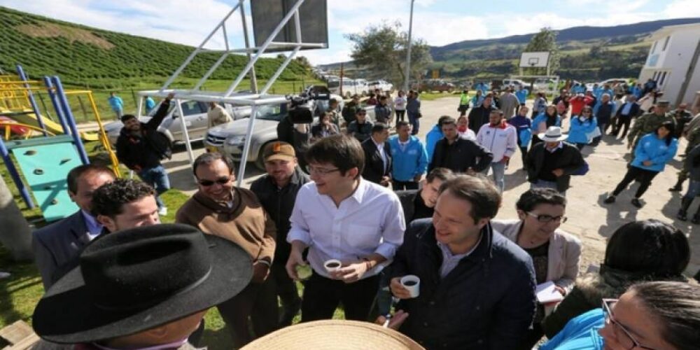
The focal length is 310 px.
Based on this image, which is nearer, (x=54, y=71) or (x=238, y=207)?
(x=238, y=207)

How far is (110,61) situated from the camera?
3934 centimetres

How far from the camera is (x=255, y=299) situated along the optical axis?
9.22 feet

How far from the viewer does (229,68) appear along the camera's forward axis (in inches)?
1793

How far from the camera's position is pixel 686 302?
3.28 ft

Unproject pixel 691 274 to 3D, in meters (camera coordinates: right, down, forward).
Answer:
(4.57, 1.34, 4.16)

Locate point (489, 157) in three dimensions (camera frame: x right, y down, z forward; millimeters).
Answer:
(2281, -292, 5074)

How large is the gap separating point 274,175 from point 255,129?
622 centimetres

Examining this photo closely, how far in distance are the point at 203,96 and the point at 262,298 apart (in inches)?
139

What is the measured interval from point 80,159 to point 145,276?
5.75 metres

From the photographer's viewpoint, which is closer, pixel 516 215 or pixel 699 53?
pixel 516 215

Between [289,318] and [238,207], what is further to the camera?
[289,318]

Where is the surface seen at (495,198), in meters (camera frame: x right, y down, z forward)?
(0.80, 0.13, 1.70)

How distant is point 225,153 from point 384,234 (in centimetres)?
676

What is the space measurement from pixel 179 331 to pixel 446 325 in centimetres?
144

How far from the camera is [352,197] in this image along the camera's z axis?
220 centimetres

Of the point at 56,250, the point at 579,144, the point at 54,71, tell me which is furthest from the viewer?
the point at 54,71

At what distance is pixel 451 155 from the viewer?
5.14 meters

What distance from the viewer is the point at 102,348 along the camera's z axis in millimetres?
1005

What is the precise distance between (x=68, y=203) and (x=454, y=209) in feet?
20.2

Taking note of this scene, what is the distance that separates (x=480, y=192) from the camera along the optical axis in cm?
167

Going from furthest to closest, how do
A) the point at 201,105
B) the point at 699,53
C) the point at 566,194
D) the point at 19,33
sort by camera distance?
the point at 19,33 → the point at 699,53 → the point at 201,105 → the point at 566,194

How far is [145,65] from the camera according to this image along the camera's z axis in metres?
41.1
